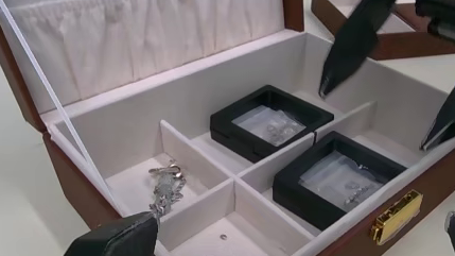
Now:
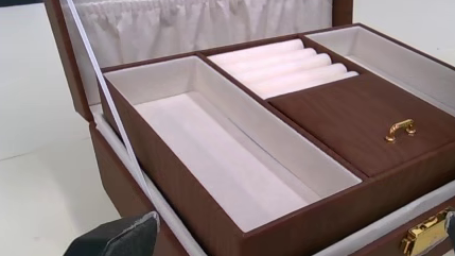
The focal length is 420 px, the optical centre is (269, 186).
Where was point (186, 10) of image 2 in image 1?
[131, 4]
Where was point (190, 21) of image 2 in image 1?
[137, 16]
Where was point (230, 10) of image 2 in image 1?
out of view
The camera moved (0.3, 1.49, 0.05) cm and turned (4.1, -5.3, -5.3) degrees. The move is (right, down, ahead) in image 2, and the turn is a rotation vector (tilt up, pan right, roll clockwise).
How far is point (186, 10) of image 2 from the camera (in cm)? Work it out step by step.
In image 1: (131, 4)
Lens distortion: small
With the camera's turn undone = (131, 4) rotated by (-4.1, 5.3, 5.3) degrees = (191, 33)
Shift in y = 33 - 10 = 23 px
Pixels from centre = 33 - 186 = -153 px
Depth = (focal length * move down - pixels from centre * move ahead) / shift = (420 * 1.49 - (-153) * 0.05) / 23 = (625.8 - (-7.65)) / 23 = 633.45 / 23 = 27.5 cm
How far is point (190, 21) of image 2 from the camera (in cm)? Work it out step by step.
In image 1: (137, 16)
Lens distortion: small
With the camera's turn undone = (137, 16) rotated by (-4.1, 5.3, 5.3) degrees = (195, 44)
Shift in y = 44 - 21 = 23 px
Pixels from centre = 44 - 186 = -142 px
Depth = (focal length * move down - pixels from centre * move ahead) / shift = (420 * 1.49 - (-142) * 0.05) / 23 = (625.8 - (-7.1)) / 23 = 632.9 / 23 = 27.5 cm
